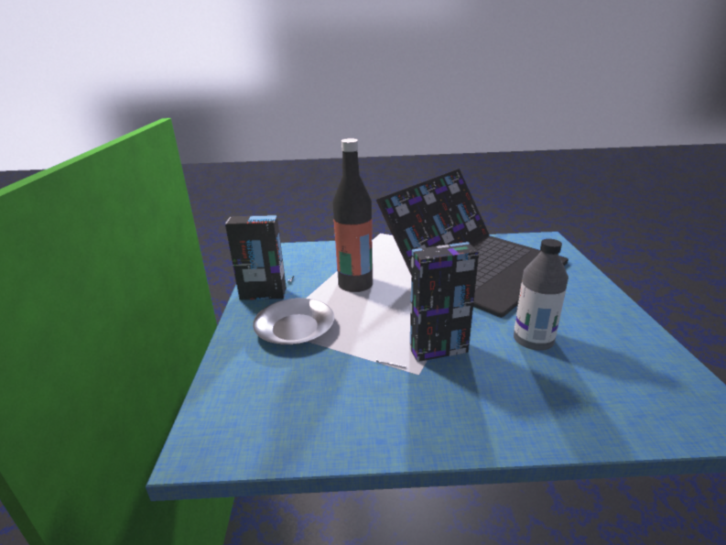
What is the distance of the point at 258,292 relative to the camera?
89.3 centimetres

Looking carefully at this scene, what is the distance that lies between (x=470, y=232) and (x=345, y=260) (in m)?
0.364

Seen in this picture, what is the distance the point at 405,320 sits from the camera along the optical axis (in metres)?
0.821

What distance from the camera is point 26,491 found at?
0.530m

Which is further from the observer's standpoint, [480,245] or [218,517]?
[218,517]

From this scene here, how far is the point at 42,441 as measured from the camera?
22.08 inches

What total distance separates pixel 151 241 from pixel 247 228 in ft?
0.713

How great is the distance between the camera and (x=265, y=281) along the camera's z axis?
2.892 ft

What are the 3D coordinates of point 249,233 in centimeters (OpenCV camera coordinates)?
(-21.5, -7.5, 83.2)

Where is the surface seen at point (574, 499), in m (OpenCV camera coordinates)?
(0.641, 0.688, 1.338)

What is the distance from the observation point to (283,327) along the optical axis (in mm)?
805

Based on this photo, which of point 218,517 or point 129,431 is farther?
point 218,517

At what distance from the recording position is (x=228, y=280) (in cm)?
262.9

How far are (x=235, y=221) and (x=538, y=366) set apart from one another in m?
0.590

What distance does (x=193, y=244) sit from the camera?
1117mm

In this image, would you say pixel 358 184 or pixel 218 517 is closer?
pixel 358 184

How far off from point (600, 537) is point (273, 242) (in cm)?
122.3
